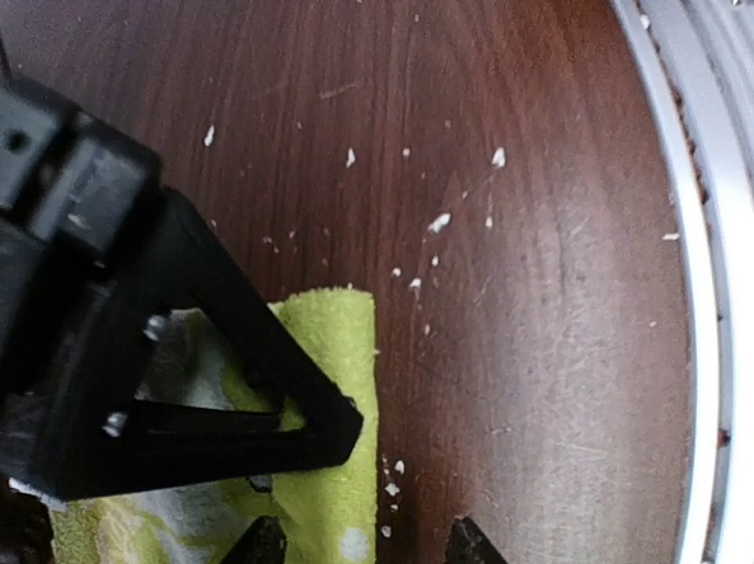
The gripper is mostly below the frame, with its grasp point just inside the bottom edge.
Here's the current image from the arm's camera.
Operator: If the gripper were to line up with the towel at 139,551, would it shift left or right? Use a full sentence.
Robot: With the gripper as reference, the towel at 139,551 sits to the left.
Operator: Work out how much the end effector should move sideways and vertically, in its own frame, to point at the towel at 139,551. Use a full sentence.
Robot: The sideways and vertical offset from the gripper's axis to the towel at 139,551 is 82mm left and 45mm down.
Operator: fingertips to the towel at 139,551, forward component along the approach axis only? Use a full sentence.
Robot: Along the tool axis, the towel at 139,551 sits beyond the tool tip by 17mm.
